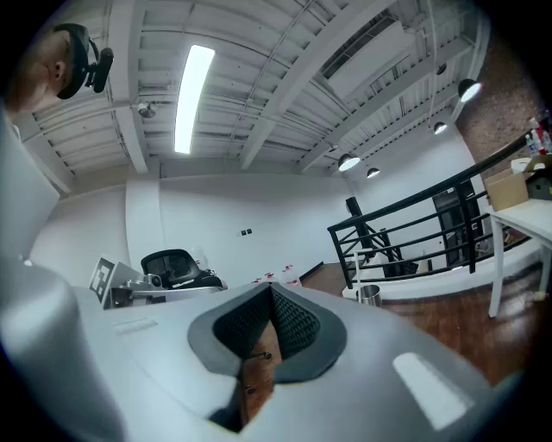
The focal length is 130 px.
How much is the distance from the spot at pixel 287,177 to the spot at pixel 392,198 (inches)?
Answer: Around 187.7in.
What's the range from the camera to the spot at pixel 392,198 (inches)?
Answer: Roughly 169.9in.
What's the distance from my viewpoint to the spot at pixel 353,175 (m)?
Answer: 5.521m from the camera.
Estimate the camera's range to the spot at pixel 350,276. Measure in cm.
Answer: I'd estimate 151.6cm.
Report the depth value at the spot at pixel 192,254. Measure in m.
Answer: 1.626m from the camera.
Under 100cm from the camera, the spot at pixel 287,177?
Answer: no
